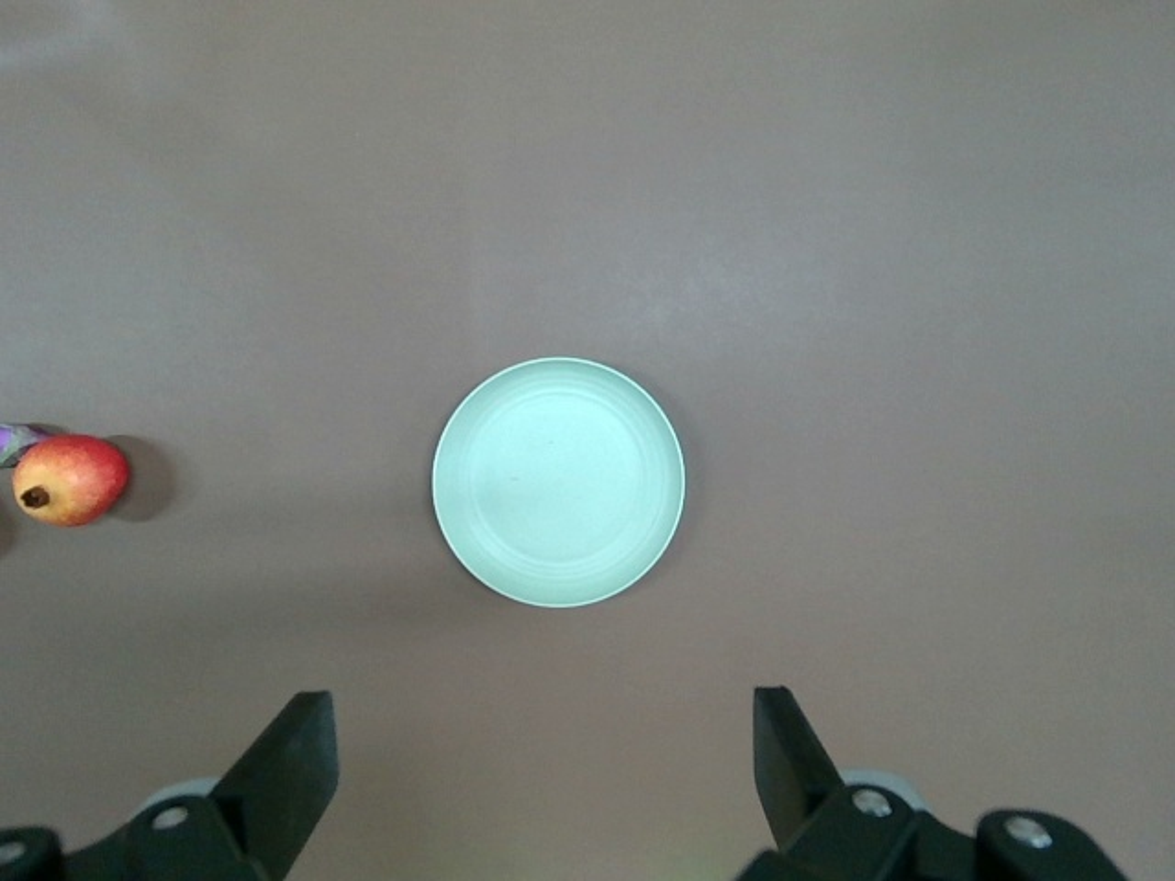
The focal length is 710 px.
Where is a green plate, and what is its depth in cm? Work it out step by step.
Position in the image: (557, 468)
Endpoints: (434, 482), (683, 482)
Apparent size = 683 - 434 = 249 px
True size: about 22.4 cm
Distance from the camera = focal length * true size / apparent size = 710 * 22.4 / 249 = 63.9 cm
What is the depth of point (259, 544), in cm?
65.8
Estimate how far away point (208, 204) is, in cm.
62.6
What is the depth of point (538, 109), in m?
0.624
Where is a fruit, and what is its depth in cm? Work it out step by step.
Position in the image: (70, 476)
Endpoints: (71, 435), (71, 525)
Apparent size = 525 - 435 = 90 px
True size: about 7.7 cm
Distance from the camera = focal length * true size / apparent size = 710 * 7.7 / 90 = 60.7 cm
